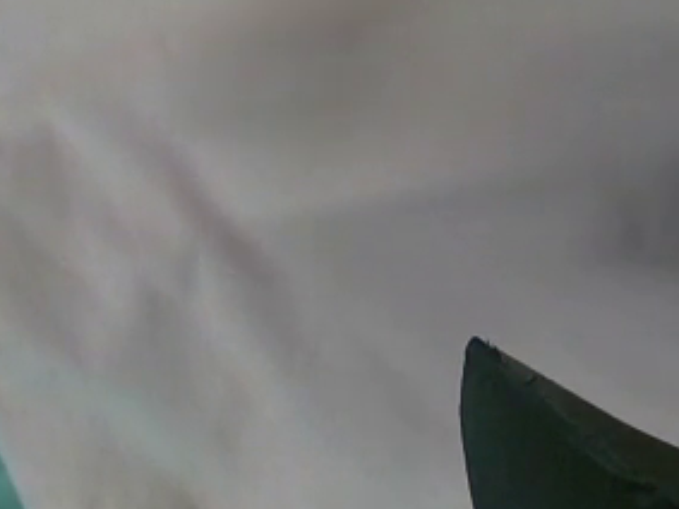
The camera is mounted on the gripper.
Looking at the point at [236, 488] and the point at [161, 66], the camera sits closer to the point at [161, 66].
Between the point at [178, 406] and the point at [411, 298], the one that comes first in depth is the point at [411, 298].
Straight-line distance, the point at [236, 488] to the point at [161, 66]: 10.3 centimetres.
For the point at [231, 224] versus the point at [507, 109], the deeper object is the point at [231, 224].
The point at [421, 176] sits 18.0 centimetres from the camera.
